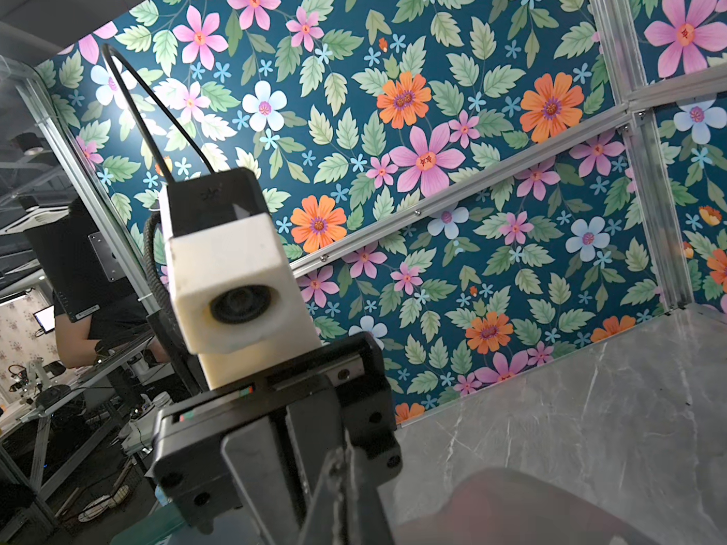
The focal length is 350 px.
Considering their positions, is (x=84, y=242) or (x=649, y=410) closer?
(x=649, y=410)

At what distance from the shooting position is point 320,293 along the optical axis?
0.778m

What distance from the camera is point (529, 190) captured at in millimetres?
734

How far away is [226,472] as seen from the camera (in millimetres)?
136

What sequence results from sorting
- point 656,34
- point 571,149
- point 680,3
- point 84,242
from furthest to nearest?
1. point 84,242
2. point 571,149
3. point 656,34
4. point 680,3

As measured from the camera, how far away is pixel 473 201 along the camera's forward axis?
2.419 feet

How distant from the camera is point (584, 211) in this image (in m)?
0.746

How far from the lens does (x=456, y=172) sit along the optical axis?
0.718 m

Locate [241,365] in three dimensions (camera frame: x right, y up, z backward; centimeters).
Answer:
(-5.3, -3.8, -14.9)

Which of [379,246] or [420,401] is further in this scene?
[420,401]

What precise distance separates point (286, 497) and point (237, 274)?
0.073 meters

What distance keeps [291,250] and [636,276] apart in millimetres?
741

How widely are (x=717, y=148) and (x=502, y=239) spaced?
1.119 ft

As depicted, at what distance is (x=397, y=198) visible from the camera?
0.728m

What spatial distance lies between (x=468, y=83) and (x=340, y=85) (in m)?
0.244

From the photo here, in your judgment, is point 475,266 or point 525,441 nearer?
point 525,441

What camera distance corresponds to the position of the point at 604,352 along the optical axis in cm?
70.9

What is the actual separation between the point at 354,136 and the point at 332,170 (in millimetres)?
76

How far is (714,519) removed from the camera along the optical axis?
418mm

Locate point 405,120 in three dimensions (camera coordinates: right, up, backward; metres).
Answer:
(0.082, 0.282, -0.693)

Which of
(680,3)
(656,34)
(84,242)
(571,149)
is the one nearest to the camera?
(680,3)

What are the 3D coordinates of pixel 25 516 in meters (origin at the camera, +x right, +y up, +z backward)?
(-2.538, -1.714, -2.498)

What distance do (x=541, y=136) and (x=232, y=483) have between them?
2.521 feet
